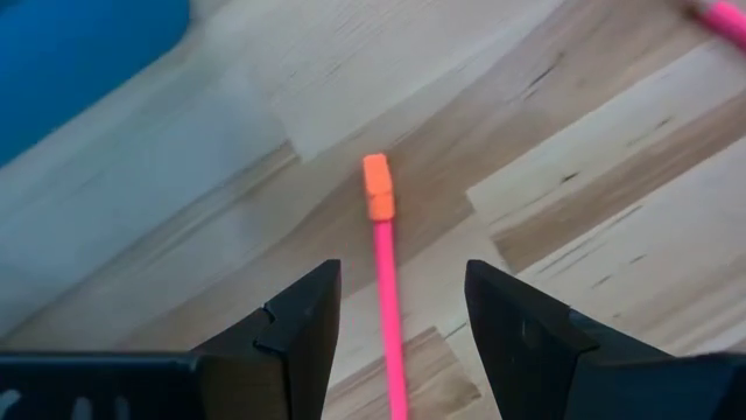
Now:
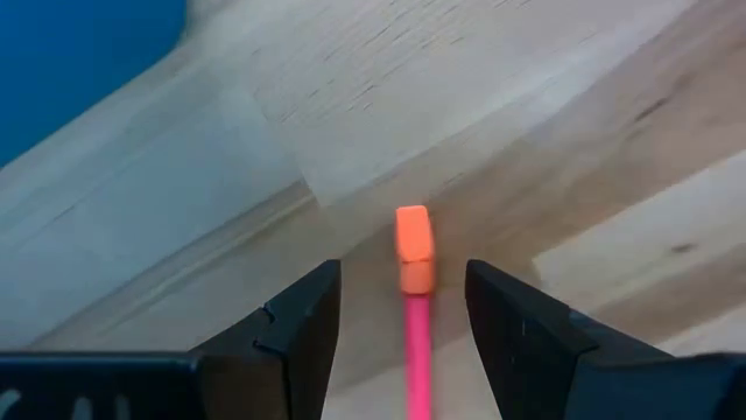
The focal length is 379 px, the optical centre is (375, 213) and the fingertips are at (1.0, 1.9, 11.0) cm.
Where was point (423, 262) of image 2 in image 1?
[385, 195]
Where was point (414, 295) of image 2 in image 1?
[380, 222]
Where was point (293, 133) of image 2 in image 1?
[279, 106]
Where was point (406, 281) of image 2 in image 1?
[372, 211]
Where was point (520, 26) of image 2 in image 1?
[447, 18]
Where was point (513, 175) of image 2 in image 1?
[447, 129]
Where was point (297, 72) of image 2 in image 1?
[280, 58]
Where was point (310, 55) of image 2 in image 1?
[290, 43]
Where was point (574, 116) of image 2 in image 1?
[487, 85]
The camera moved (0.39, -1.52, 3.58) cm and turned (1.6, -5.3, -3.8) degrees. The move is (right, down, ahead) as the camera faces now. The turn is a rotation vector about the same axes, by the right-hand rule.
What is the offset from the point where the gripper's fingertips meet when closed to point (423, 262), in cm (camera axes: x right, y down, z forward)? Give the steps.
Match in image 1: (385, 195)
Lens distortion: small
With the camera's turn undone = (385, 195) rotated by (-1.6, 5.3, 3.8) degrees = (421, 207)
Shift in y = 207 − 262 = -55 px
Pixels from centre = 207 − 213 = -6 px
Depth = (focal length × move down − pixels from centre × move ahead) / shift = (379 × (-1.52) − (-6) × 3.58) / (-55) = (-576.08 − (-21.48)) / (-55) = -554.6 / (-55) = 10.1 cm
Right of the camera = (x − centre x) × depth / focal length = (423 − 375) × 10.1 / 379 = 1.3 cm
Down from the camera = (y − centre y) × depth / focal length = (262 − 213) × 10.1 / 379 = 1.3 cm
Offset = (right, down, depth) − fingertips = (1.3, 1.3, 10.1) − (1.0, 1.9, 11.0) = (0.3, -0.6, -0.9) cm
Is that point where the fingertips would close? yes
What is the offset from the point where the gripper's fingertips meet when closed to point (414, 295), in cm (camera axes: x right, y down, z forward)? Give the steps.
Match in image 1: (380, 222)
Lens distortion: small
With the camera's turn undone = (380, 222) rotated by (-1.6, 5.3, 3.8) degrees = (414, 234)
Shift in y = 234 − 295 = -61 px
Pixels from centre = 234 − 213 = 21 px
Depth = (focal length × move down − pixels from centre × move ahead) / shift = (379 × (-1.52) − 21 × 3.58) / (-61) = (-576.08 − 75.18) / (-61) = -651.26 / (-61) = 10.7 cm
Right of the camera = (x − centre x) × depth / focal length = (414 − 375) × 10.7 / 379 = 1.1 cm
Down from the camera = (y − centre y) × depth / focal length = (295 − 213) × 10.7 / 379 = 2.3 cm
Offset = (right, down, depth) − fingertips = (1.1, 2.3, 10.7) − (1.0, 1.9, 11.0) = (0.1, 0.4, -0.3) cm
Is that point where the fingertips would close? yes
